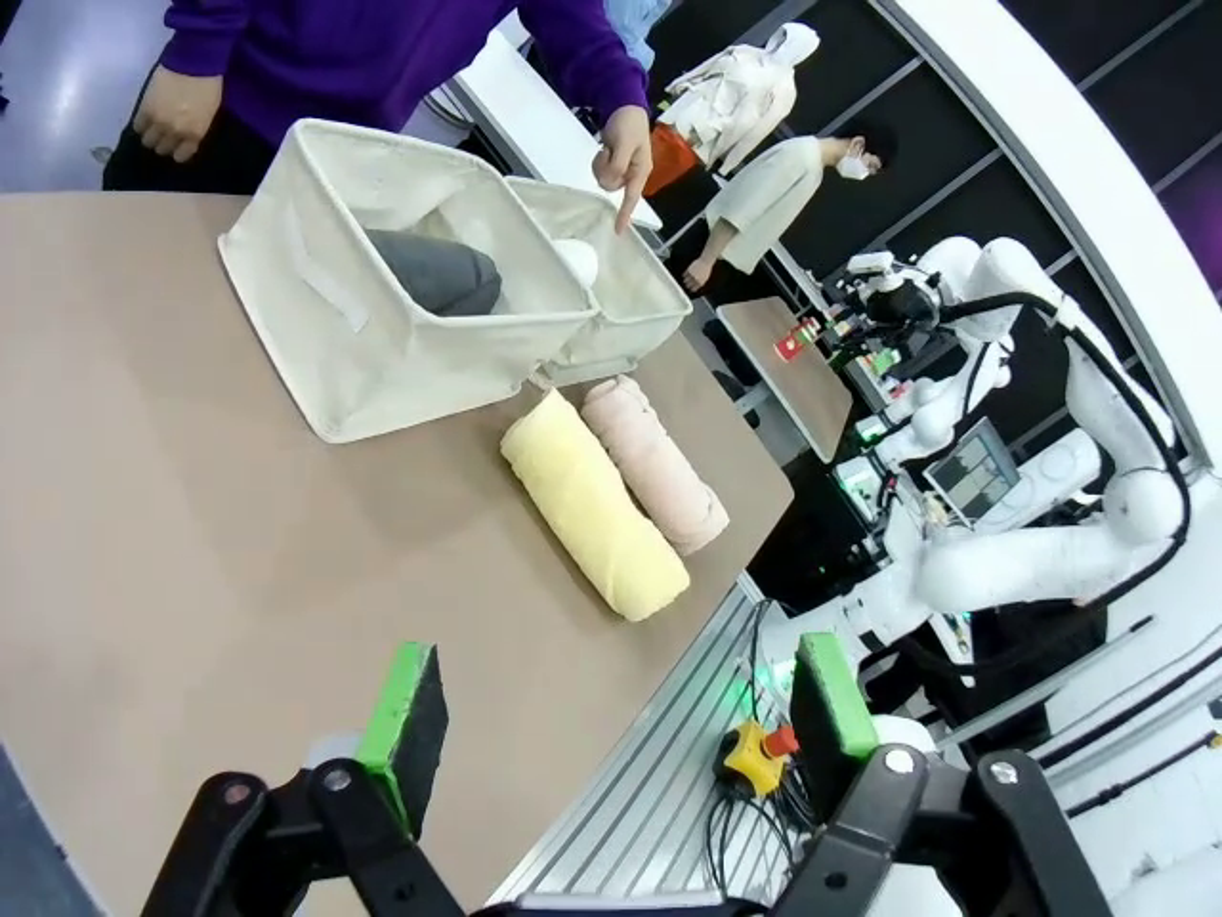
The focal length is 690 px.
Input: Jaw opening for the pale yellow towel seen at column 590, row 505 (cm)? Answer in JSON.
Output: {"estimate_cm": 7.5}
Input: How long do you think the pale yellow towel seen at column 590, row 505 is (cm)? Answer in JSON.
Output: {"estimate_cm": 20.6}
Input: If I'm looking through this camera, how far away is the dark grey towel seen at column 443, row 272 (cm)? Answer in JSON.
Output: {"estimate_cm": 60.5}
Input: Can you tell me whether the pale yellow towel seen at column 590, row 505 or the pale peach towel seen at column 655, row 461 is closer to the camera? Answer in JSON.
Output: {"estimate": "pale yellow towel"}
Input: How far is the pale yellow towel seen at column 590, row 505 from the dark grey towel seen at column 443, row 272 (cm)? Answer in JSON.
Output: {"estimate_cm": 25.2}
